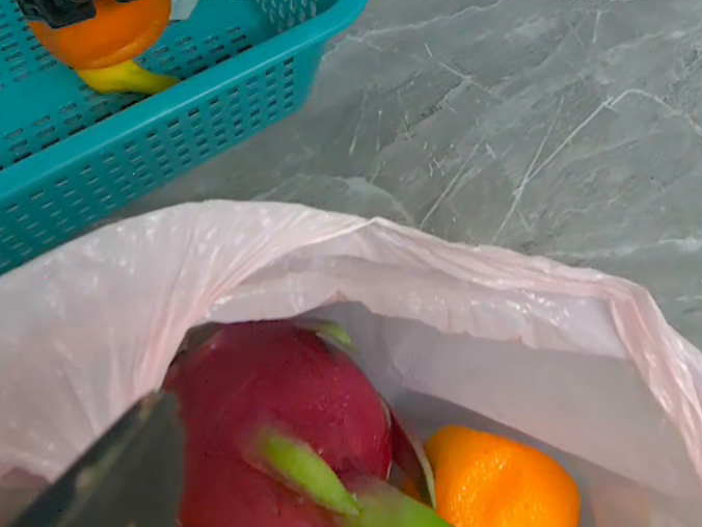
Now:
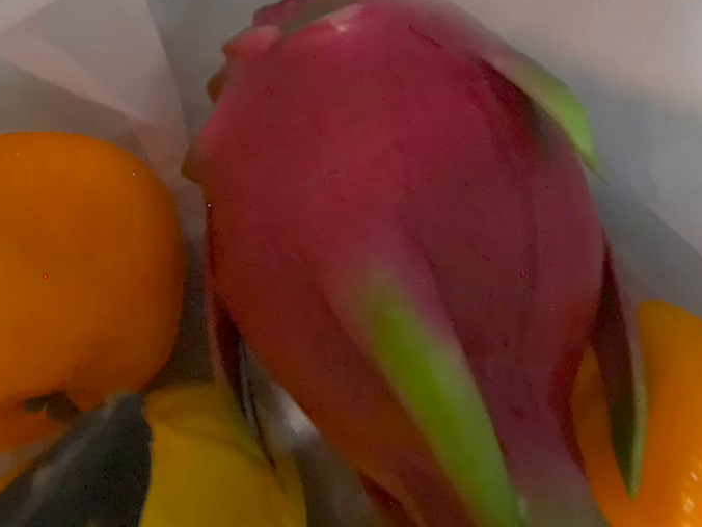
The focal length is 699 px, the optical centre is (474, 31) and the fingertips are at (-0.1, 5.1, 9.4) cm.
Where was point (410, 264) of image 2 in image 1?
[277, 422]
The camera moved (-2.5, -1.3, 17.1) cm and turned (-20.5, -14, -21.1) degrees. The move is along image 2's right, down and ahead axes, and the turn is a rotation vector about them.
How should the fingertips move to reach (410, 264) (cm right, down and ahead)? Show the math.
Same point in image 1: (277, 422)
Lens distortion: small, but non-square pixels can throw off triangulation
Estimated depth ≈ 12.3 cm
Right of the camera ≈ -1.1 cm
Down from the camera ≈ 3.8 cm
From the fingertips = (right, down, depth) − fingertips = (-1.1, 3.8, 12.3) − (-0.1, 5.1, 9.4) = (-1.0, -1.3, 2.9) cm
Between the fingers? no
